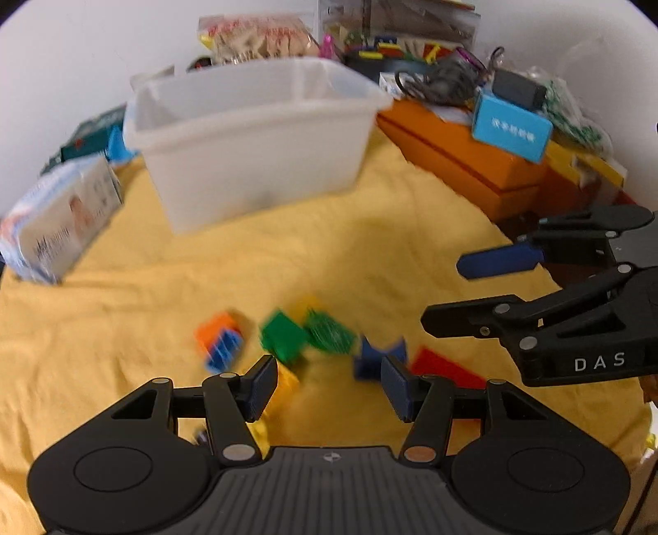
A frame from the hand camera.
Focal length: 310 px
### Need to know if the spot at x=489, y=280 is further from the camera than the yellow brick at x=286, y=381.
Yes.

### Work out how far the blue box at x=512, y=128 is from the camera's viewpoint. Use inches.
11.1 inches.

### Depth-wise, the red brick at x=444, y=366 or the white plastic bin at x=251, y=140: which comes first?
The red brick.

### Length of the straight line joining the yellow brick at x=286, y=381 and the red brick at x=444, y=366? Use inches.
4.3 inches.

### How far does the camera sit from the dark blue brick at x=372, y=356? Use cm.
19.5 centimetres.

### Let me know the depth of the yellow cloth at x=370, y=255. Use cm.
29.2 centimetres.

